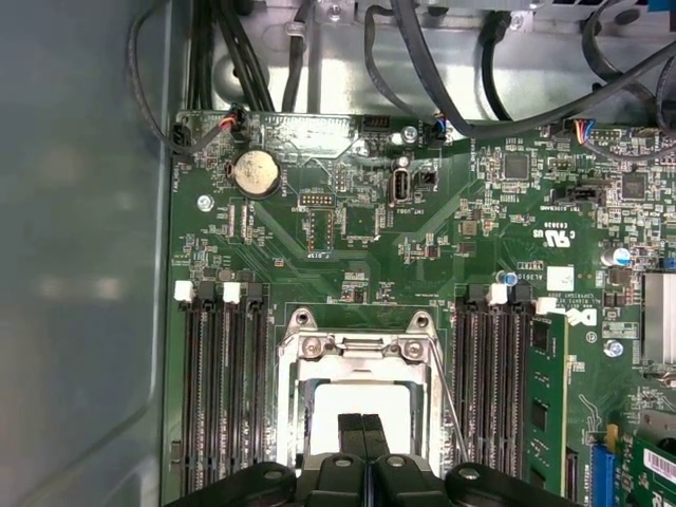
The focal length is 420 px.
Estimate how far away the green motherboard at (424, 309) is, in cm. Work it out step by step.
True size ≈ 22.5 cm
Edge pixels: (167, 307), (643, 311)
Size in pixels = √((643 - 167)² + (311 - 307)²) = 476 px
Depth = focal length · true size / size in pixels = 420 · 22.5 / 476 = 19.9 cm
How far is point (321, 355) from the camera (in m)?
0.190
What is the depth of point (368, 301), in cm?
19.6
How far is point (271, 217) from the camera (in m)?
0.196
